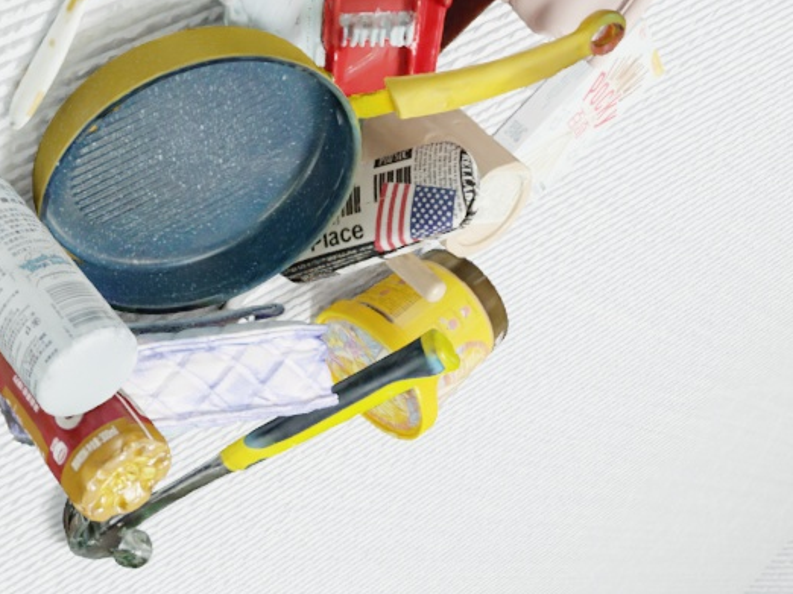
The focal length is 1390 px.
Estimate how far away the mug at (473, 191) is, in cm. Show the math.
Endpoints: (361, 170), (528, 170)
Physical span ≈ 11.6 cm
Span in pixels = 528 - 361 = 167 px
Depth = focal length × physical span / span in pixels = 1390 × 11.6 / 167 = 96.6 cm
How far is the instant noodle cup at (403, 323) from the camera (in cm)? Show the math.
Endpoints: (334, 378), (477, 265)
Physical span ≈ 14.0 cm
Span in pixels = √((477 - 334)² + (378 - 265)²) = 182 px
Depth = focal length × physical span / span in pixels = 1390 × 14.0 / 182 = 106.9 cm
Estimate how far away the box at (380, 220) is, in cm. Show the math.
Endpoints: (285, 269), (474, 206)
Physical span ≈ 13.2 cm
Span in pixels = √((474 - 285)² + (269 - 206)²) = 199 px
Depth = focal length × physical span / span in pixels = 1390 × 13.2 / 199 = 92.2 cm
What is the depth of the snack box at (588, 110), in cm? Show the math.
Endpoints: (518, 160), (643, 36)
Physical span ≈ 14.0 cm
Span in pixels = √((643 - 518)² + (160 - 36)²) = 176 px
Depth = focal length × physical span / span in pixels = 1390 × 14.0 / 176 = 110.6 cm
